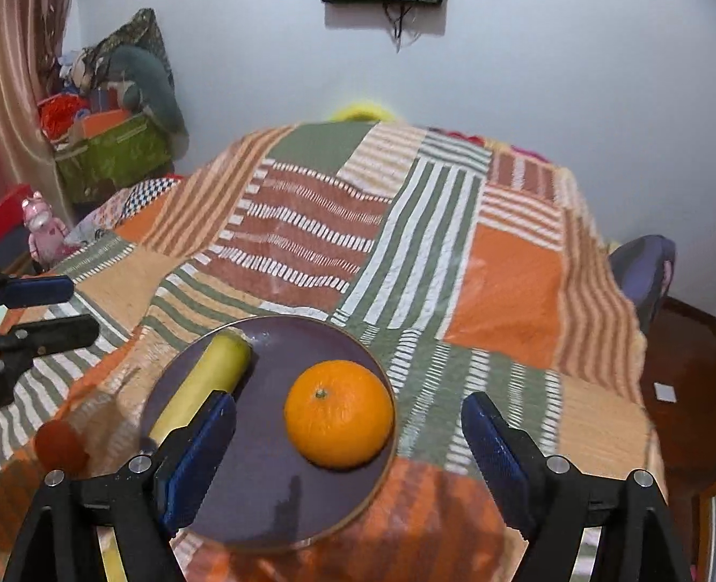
[request] Depth of the patchwork blanket at pixel (507, 289) from the viewer, in millimeters? A rough figure will do.
[reply] 320
[request] Depth of the orange at pixel (339, 413) from the viewer, in millimeters? A rough figure will do.
[reply] 175
[request] Depth of the plate at pixel (249, 504) from the viewer, in millimeters? A rough figure will do.
[reply] 168
[request] Depth of the point at (169, 149) from the viewer, in millimeters? A rough figure will do.
[reply] 1376
[request] Depth of the point at (579, 85) from the viewer, in millimeters? A rough figure will do.
[reply] 785
[request] Depth of the point at (294, 580) from the viewer, in millimeters? A rough figure will do.
[reply] 133
[request] Which is at less depth: the point at (250, 254) or the point at (166, 142)?
[reply] point at (250, 254)
[request] Depth to the point at (333, 251), please. Report lengths in millimeters. A rough figure will do.
[reply] 379
